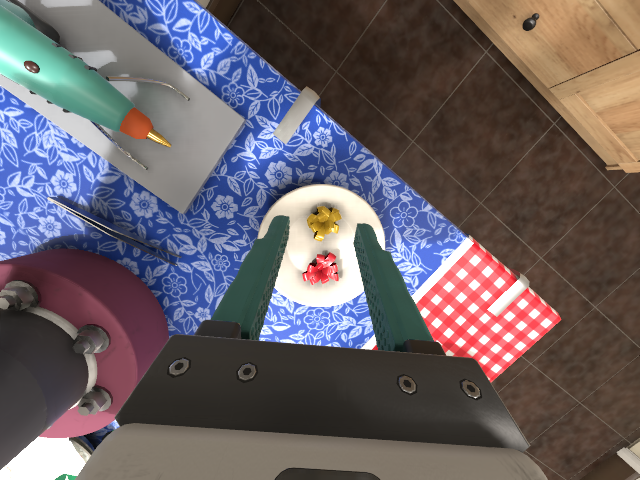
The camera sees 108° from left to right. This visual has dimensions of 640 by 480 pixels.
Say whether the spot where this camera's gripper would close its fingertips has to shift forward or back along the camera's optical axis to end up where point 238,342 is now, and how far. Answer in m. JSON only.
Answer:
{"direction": "back", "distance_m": 0.109}

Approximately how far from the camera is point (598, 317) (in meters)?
1.100

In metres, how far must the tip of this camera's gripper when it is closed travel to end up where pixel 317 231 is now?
0.040

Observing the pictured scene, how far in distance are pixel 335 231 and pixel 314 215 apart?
2.3 cm

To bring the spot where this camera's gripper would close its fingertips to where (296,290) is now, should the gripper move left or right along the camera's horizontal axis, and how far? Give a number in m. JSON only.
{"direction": "left", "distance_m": 0.023}

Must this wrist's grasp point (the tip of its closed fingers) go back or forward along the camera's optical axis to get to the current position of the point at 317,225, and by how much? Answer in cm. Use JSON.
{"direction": "forward", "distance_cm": 3.0}

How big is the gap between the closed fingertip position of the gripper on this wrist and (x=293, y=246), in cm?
5.5

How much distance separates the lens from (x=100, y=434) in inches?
10.69

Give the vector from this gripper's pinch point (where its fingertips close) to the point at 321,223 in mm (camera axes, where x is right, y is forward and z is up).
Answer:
(0, 33, 7)

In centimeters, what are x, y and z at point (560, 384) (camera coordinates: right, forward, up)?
(122.2, 118.3, -73.4)

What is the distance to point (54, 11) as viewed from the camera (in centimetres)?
17.4

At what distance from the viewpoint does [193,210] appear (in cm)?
21.5

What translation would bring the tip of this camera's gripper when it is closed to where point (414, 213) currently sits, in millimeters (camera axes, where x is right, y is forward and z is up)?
(87, 49, 18)

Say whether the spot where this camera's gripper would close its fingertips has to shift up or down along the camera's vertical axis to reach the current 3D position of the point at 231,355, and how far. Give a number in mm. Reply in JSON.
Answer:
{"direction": "down", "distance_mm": 35}

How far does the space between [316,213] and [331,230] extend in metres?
0.020

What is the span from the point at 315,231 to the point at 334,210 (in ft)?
0.079

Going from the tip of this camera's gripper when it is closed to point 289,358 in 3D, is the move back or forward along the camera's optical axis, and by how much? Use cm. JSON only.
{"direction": "back", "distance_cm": 11.1}

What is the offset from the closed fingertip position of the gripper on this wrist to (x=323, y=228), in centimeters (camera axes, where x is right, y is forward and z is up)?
(0.1, 3.4, 0.3)

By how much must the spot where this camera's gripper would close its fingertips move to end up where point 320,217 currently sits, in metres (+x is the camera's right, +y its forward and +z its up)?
(-0.001, 0.028, 0.012)

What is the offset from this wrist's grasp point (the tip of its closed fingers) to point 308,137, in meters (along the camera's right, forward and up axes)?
(-0.012, 0.034, 0.082)
